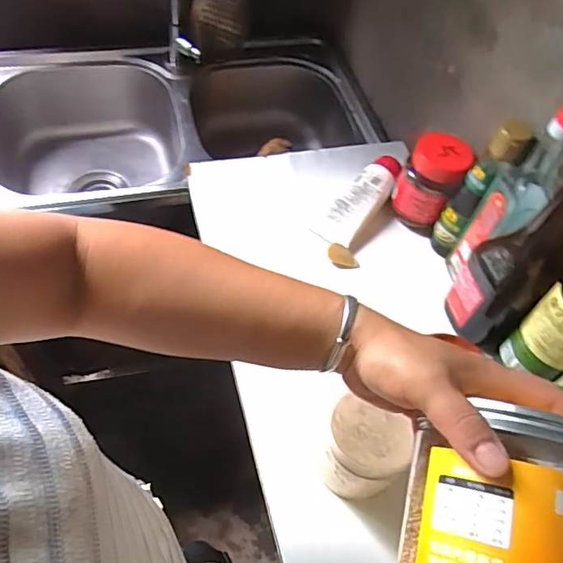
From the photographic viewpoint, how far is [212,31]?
0.982 metres

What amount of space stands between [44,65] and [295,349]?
865mm

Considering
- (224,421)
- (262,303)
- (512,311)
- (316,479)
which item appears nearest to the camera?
(262,303)

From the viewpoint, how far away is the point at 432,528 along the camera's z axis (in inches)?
10.00

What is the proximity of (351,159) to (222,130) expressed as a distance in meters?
0.380

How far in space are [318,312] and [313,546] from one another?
28.8 cm

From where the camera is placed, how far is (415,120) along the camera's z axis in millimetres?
836

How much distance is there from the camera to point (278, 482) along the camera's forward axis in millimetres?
496

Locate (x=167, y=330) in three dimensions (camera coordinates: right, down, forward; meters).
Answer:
(-0.074, 0.032, 0.321)

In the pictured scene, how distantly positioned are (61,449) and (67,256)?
0.123 meters

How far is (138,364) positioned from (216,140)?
550 millimetres

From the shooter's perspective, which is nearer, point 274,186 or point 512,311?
point 512,311

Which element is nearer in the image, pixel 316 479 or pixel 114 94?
pixel 316 479

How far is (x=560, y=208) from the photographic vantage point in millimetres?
504

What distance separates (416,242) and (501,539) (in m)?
0.544

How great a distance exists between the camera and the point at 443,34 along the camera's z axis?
0.728 metres

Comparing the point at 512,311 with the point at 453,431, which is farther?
the point at 512,311

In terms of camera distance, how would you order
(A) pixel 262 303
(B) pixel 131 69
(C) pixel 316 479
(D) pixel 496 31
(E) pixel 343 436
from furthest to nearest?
(B) pixel 131 69 > (D) pixel 496 31 > (C) pixel 316 479 > (E) pixel 343 436 > (A) pixel 262 303

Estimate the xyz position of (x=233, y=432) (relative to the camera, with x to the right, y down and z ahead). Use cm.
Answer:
(-12.2, 38.2, 125.3)

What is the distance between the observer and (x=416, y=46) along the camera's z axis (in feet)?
2.629

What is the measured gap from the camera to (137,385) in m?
1.211

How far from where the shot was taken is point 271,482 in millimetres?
496

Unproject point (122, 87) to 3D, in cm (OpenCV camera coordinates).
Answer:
(-30.5, -36.8, 97.0)
